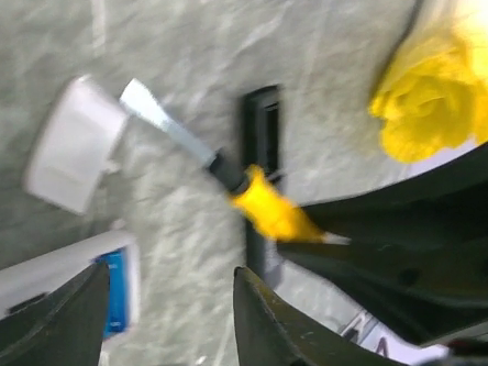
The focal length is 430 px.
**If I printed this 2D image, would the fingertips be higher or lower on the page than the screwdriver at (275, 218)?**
Lower

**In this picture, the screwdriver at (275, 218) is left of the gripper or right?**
Right

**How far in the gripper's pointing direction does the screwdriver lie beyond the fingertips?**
About 48 mm

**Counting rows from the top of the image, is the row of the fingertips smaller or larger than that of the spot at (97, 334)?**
Smaller

